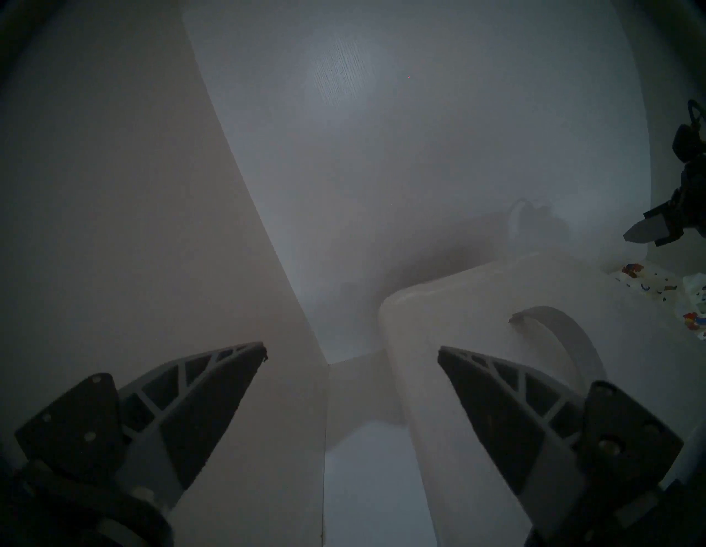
Does the camera see the surface at (427,355) from a shorter distance than the surface at (387,377)? Yes or no? yes
Distance of the surface at (403,140) from the lens? Roughly is fine. ~19in
Quick one: the surface at (415,383) or the surface at (405,264), which is farther out from the camera? the surface at (405,264)
Please tell me the depth of the surface at (447,23) as seen from the camera. Roughly is fine. ~15in
Depth reading at the surface at (264,91)? Roughly is fine. ~17in
